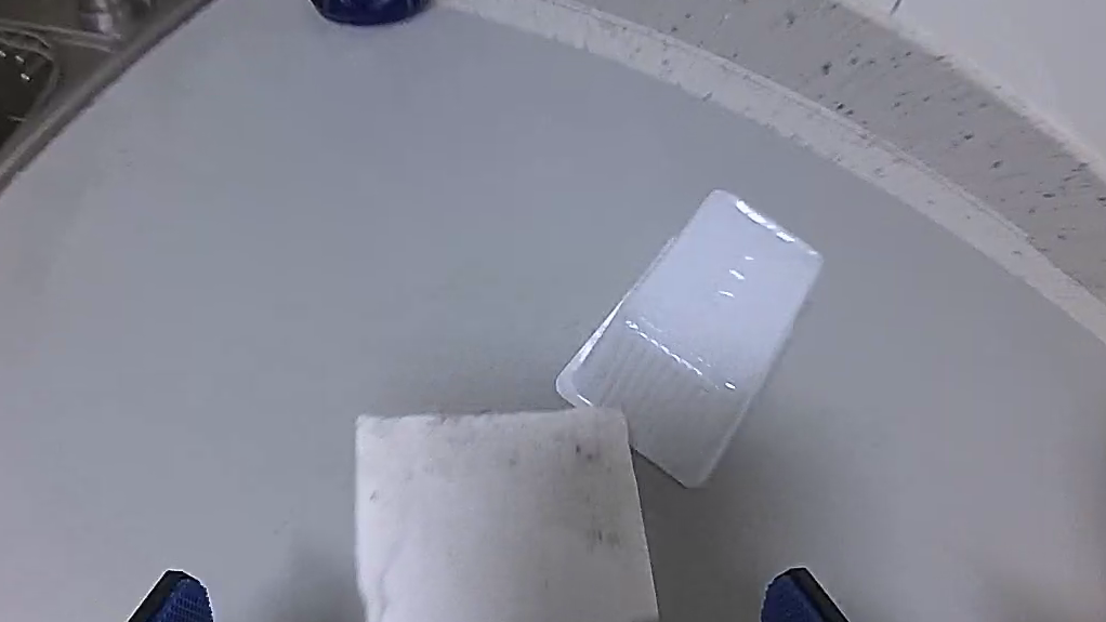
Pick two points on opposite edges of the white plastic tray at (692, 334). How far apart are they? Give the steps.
True size: about 4.2 cm
Opposite edges: (633, 284), (766, 380)
Size in pixels = sqrt((766 - 633)^2 + (380 - 284)^2) = 164 px
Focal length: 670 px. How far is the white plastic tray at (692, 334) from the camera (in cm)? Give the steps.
Depth = focal length * true size / size in pixels = 670 * 4.2 / 164 = 17.2 cm
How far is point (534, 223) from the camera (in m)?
0.219
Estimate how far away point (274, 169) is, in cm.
22.0
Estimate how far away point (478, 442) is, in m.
0.159
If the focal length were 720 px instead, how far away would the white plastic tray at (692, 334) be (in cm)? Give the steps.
Depth = focal length * true size / size in pixels = 720 * 4.2 / 164 = 18.4 cm
